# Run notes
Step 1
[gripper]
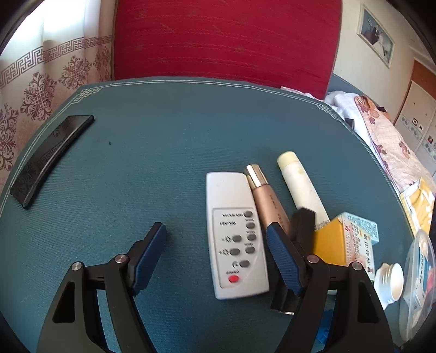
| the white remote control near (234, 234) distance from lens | 11.1 centimeters. |
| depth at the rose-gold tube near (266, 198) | 13.4 centimeters. |
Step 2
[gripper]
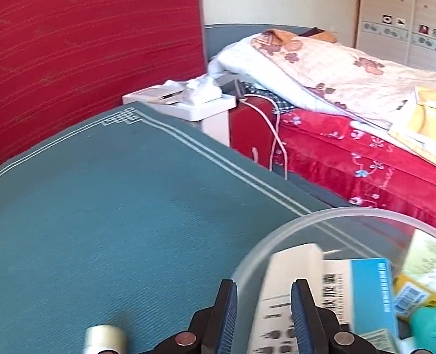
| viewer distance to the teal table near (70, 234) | 25.5 centimeters. |
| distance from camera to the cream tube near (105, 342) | 14.6 centimeters. |
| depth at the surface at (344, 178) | 117.4 centimeters. |
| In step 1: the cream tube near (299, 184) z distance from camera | 14.1 centimeters. |
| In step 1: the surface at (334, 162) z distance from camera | 21.0 centimeters. |
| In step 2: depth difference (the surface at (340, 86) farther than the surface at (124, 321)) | 104.7 centimeters. |
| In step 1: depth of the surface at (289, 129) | 24.6 centimeters. |
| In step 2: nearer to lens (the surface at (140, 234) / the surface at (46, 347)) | The surface at (46, 347). |
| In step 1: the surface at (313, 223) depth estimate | 11.1 centimeters. |
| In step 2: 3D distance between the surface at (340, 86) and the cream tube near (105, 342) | 140.8 centimeters. |
